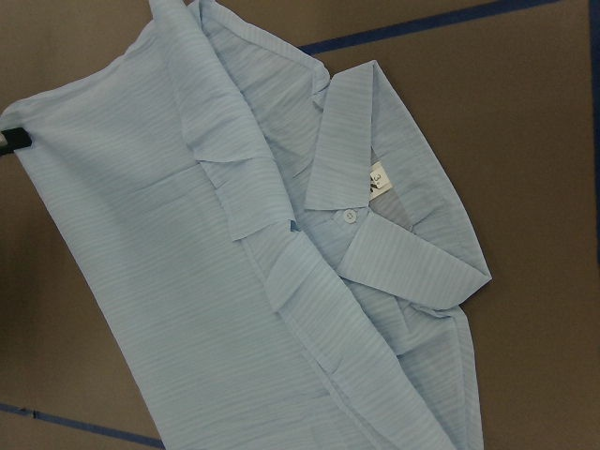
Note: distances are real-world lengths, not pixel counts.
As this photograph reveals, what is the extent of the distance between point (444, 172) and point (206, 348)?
0.908 feet

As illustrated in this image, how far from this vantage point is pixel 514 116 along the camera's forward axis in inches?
12.78

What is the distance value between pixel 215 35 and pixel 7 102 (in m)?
0.326

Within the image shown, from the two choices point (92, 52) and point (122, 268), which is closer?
point (122, 268)

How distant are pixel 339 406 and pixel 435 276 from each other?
5.58 inches

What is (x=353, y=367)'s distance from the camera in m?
0.346

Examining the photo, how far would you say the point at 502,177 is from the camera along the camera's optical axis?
1.078 feet

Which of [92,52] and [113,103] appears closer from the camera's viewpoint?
[113,103]

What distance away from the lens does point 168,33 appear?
41.5 centimetres

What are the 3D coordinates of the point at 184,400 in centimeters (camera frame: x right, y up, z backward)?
(-11.9, -18.0, -43.9)

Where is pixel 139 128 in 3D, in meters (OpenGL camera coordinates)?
(-0.168, 0.098, -0.449)

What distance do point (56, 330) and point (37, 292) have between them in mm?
56

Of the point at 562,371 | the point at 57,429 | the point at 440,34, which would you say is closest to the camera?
the point at 562,371

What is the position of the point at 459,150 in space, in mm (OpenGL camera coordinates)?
(124, 57, -340)

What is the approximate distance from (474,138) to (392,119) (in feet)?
0.218

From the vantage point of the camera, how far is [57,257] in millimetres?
531

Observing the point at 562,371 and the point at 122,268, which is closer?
the point at 562,371

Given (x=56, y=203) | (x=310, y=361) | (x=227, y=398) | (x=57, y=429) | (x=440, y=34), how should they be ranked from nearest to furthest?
1. (x=440, y=34)
2. (x=310, y=361)
3. (x=227, y=398)
4. (x=56, y=203)
5. (x=57, y=429)

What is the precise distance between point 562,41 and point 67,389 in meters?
0.623

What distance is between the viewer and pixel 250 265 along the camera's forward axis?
40.5 cm

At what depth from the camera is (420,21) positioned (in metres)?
0.349

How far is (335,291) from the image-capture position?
0.350 m

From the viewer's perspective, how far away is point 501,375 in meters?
0.332
